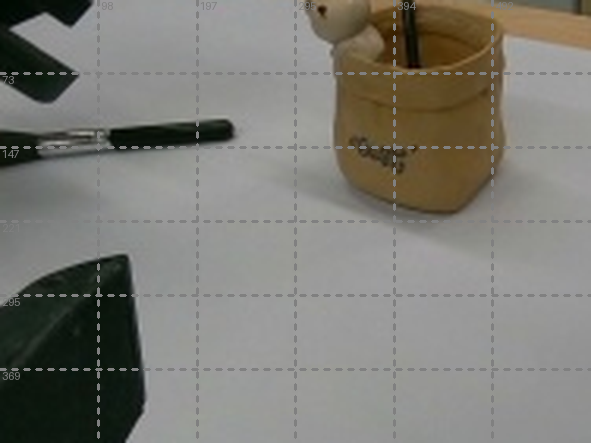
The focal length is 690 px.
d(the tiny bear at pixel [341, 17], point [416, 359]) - 147 mm
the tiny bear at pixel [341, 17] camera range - 292 mm
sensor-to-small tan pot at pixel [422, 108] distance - 287 mm
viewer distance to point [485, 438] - 223 mm
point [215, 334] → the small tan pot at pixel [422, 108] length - 129 mm
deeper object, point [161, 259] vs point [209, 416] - point [161, 259]
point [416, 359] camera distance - 256 mm
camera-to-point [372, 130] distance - 309 mm
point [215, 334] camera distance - 290 mm
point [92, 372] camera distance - 84 mm
